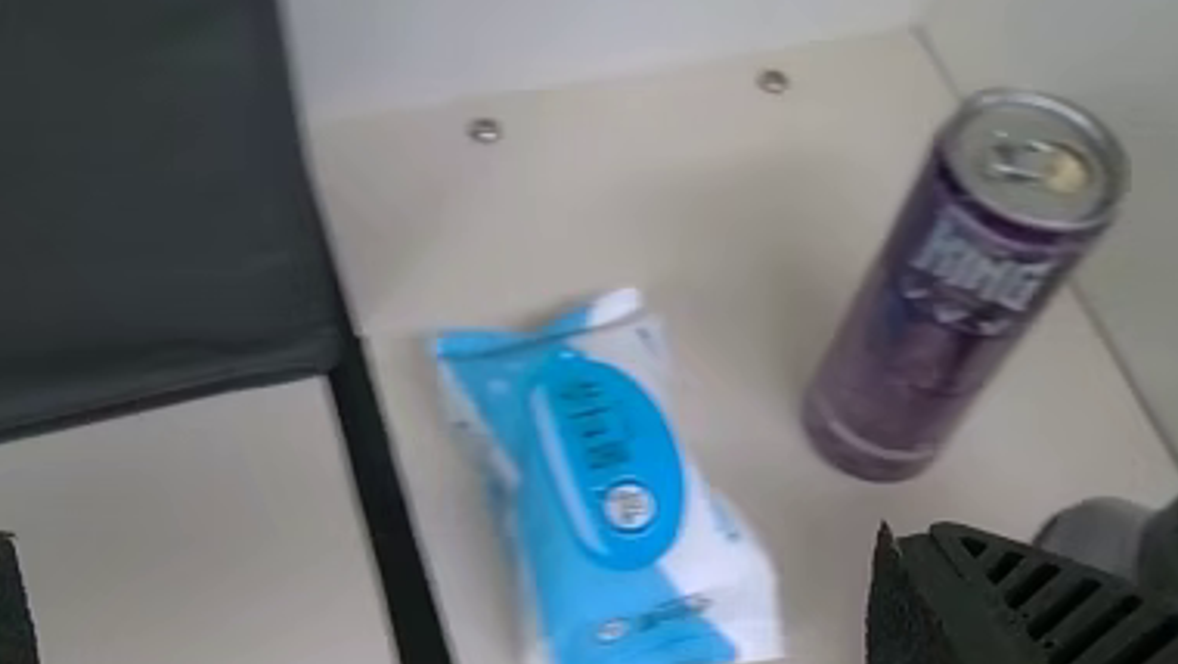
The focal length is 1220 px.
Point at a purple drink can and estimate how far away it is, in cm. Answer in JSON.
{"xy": [1021, 184], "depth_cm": 34.7}
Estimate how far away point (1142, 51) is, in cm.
46.6
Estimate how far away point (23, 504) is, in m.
0.440
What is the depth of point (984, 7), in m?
0.550
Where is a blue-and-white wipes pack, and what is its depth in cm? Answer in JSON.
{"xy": [643, 578], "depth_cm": 39.5}
